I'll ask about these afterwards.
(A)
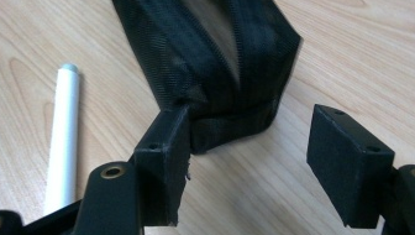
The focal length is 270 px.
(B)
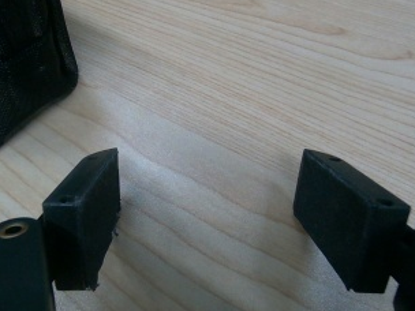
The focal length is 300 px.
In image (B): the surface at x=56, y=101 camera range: 125mm
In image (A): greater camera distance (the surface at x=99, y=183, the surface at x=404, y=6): The surface at x=404, y=6
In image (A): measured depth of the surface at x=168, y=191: 74mm
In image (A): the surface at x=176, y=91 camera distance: 98mm
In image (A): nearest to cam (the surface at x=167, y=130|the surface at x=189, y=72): The surface at x=167, y=130
